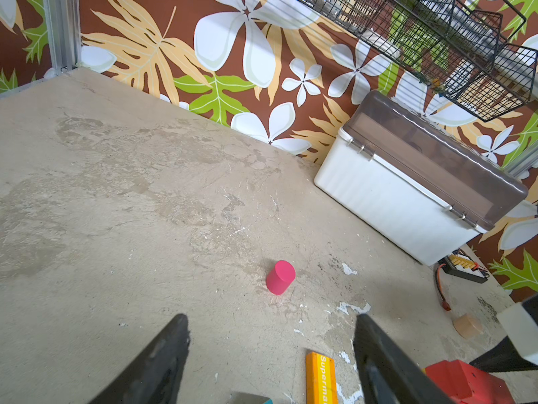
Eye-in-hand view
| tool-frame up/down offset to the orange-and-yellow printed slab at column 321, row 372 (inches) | 6.8 down |
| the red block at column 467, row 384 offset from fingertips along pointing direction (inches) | 2.2 |
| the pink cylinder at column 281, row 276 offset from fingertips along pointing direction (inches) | 5.9 |
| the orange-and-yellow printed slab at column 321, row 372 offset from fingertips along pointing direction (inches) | 3.0 |
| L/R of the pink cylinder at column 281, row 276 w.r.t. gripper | right |
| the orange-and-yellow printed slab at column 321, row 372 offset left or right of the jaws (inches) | 2.1 to the right |
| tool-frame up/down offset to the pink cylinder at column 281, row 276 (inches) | 4.7 down |
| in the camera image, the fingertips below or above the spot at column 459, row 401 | above |
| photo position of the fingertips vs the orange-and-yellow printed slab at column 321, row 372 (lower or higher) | higher |
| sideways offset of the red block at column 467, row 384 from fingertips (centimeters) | 18.9 to the right |
